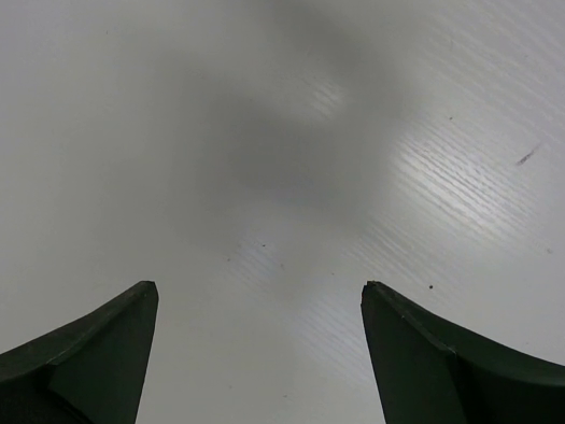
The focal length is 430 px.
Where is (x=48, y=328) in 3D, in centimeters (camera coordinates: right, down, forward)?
(-18.5, 9.2, 32.2)

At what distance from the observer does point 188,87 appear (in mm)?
252

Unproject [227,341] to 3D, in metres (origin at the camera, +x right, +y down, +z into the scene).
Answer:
(-0.039, 0.093, 0.298)

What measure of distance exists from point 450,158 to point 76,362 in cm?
21.6

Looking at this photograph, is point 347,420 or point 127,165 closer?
point 127,165

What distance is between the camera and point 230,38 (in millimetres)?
241

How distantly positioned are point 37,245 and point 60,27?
152 millimetres

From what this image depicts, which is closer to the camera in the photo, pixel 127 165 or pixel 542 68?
pixel 542 68

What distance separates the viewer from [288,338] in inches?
11.39

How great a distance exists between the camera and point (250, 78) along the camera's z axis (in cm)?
24.5

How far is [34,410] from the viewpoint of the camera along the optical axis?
6.7 centimetres

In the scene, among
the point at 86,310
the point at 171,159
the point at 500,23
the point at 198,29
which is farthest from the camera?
the point at 86,310

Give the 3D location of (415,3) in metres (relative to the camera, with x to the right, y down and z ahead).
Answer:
(0.068, -0.107, 0.222)

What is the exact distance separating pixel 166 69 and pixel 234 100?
45 mm

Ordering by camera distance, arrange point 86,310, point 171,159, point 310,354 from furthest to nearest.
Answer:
point 86,310, point 310,354, point 171,159

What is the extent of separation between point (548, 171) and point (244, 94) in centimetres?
17.3

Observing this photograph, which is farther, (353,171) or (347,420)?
(347,420)

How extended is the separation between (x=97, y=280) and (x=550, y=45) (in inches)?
12.25

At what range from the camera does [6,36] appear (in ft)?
0.86

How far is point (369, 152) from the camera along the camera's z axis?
0.25 metres

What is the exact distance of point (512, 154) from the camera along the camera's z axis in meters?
0.23

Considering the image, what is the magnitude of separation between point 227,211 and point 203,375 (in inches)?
5.15

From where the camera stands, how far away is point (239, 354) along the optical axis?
0.30 m
